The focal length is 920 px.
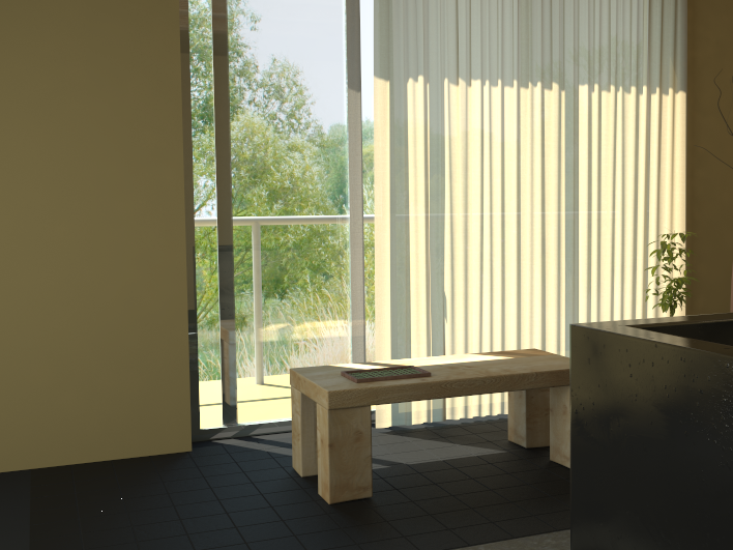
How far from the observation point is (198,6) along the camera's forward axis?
407cm

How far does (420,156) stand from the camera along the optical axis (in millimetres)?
4246

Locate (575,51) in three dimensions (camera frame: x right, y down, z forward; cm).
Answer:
(103, -110, 446)

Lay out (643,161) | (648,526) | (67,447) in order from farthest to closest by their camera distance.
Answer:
1. (643,161)
2. (67,447)
3. (648,526)

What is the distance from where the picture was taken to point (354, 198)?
4.35m

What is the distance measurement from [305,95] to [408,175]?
601mm

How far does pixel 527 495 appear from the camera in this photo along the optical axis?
325cm

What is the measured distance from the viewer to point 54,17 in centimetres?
372

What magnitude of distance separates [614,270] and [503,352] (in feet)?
3.34

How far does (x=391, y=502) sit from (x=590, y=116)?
2.29 metres

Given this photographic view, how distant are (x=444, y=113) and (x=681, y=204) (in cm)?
144

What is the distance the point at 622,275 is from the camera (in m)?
4.64

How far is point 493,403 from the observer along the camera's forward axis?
14.5ft

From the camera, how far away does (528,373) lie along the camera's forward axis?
345 centimetres

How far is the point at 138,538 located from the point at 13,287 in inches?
50.8

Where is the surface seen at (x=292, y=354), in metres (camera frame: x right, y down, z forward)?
(-0.34, 0.37, 4.31)

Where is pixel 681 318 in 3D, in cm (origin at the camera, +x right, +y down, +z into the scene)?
(77, 11, 220)

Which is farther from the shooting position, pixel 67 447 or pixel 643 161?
pixel 643 161

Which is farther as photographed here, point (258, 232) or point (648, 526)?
point (258, 232)

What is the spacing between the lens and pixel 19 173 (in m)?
3.71

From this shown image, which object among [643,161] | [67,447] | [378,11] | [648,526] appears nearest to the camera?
[648,526]

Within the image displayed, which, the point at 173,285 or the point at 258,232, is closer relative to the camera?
the point at 173,285

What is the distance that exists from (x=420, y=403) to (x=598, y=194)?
1389mm
